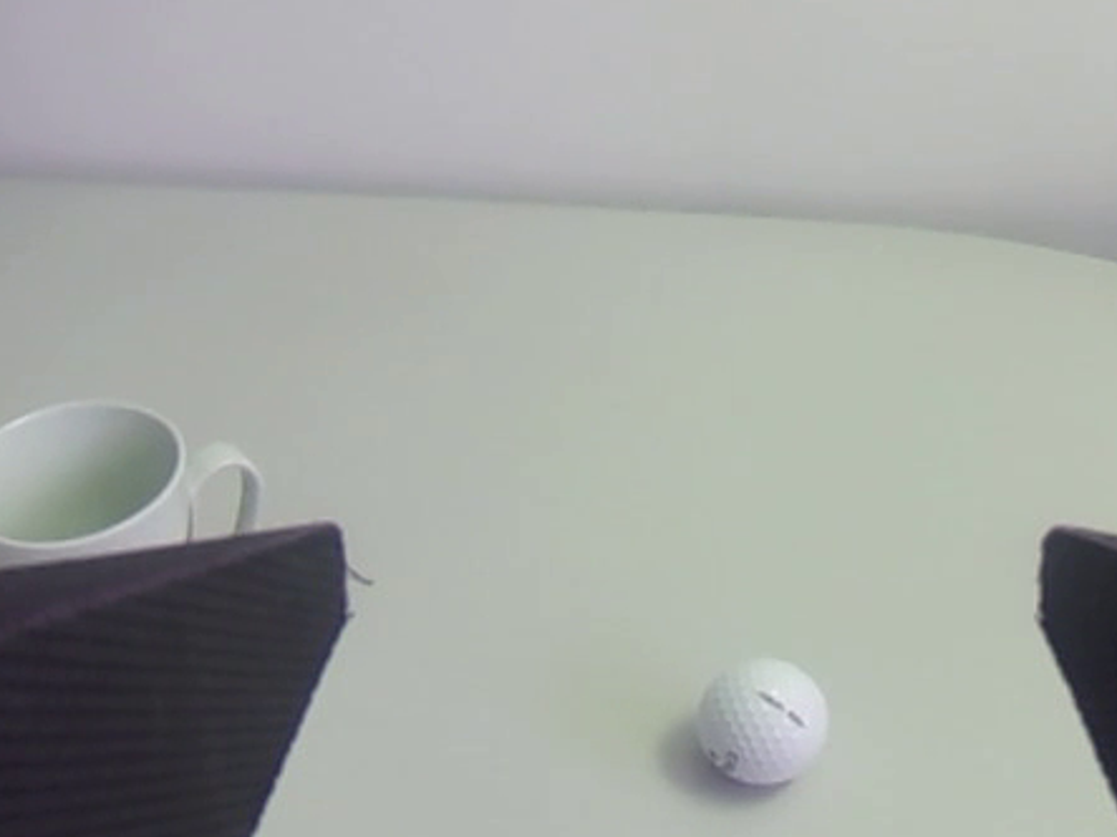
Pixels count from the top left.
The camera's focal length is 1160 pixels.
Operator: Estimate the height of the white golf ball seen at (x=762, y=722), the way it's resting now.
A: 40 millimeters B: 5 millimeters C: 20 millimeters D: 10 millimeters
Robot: A: 40 millimeters
